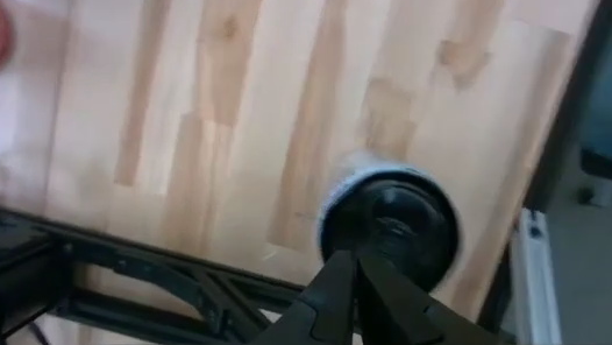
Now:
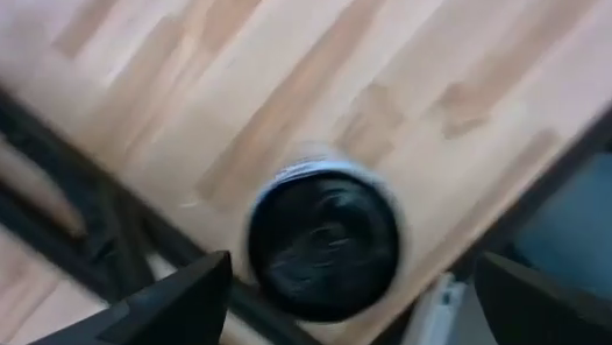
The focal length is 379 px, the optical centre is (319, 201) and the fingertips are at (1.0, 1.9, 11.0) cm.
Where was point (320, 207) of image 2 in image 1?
[371, 211]
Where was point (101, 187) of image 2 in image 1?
[196, 273]
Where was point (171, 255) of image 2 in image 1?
[274, 301]
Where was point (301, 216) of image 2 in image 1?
[360, 225]
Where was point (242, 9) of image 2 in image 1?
[237, 79]
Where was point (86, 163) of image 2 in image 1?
[176, 260]
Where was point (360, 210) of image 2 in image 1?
[405, 197]
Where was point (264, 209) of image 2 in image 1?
[326, 231]
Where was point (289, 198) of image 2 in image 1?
[343, 215]
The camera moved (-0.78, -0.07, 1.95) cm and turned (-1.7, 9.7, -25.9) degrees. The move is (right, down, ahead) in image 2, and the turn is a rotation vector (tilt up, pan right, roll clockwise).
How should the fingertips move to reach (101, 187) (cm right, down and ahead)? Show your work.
Same point in image 1: (196, 273)
Lens distortion: small
Without the rotation = (196, 273) rotated by (1.7, -9.7, 25.9) degrees = (104, 187)
Shift in x = 104 - 101 = 3 px, too small to triangulate
Depth ≈ 24.9 cm
Right of the camera ≈ -14.5 cm
Down from the camera ≈ -1.0 cm
From the fingertips = (right, down, depth) - fingertips = (-14.5, -1.0, 24.9) - (1.0, 1.9, 11.0) = (-15.5, -2.9, 13.9) cm
Between the fingers? no
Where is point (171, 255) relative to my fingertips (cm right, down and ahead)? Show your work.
Same point in image 1: (274, 301)
Lens distortion: small
Without the rotation = (274, 301) rotated by (1.7, -9.7, 25.9) degrees = (171, 248)
Shift in y = 248 - 255 = -7 px, too small to triangulate
Depth ≈ 27.1 cm
Right of the camera = (x - centre x) * depth / focal length = (171 - 319) * 27.1 / 379 = -10.6 cm
Down from the camera = (y - centre y) * depth / focal length = (255 - 201) * 27.1 / 379 = 3.9 cm
From the fingertips = (right, down, depth) - fingertips = (-10.6, 3.9, 27.1) - (1.0, 1.9, 11.0) = (-11.6, 2.0, 16.1) cm
Between the fingers? no
